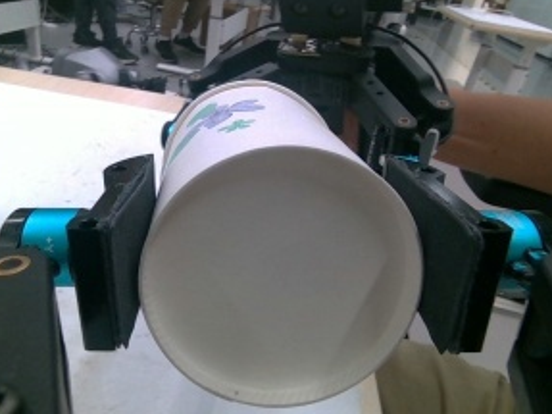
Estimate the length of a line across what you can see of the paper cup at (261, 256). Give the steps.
Actual size: about 5.4 cm
Opposite edges: (165, 351), (361, 160)
Size in the image = sqrt((361 - 165)^2 + (351 - 160)^2) = 274 px
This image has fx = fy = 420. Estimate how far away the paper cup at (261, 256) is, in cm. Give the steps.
Distance = focal length * actual size / size in the image = 420 * 5.4 / 274 = 8.3 cm
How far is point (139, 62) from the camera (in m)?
2.848
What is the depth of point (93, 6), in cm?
288.4
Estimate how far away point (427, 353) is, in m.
0.345
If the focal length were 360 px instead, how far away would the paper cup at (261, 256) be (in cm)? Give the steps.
Distance = focal length * actual size / size in the image = 360 * 5.4 / 274 = 7.1 cm
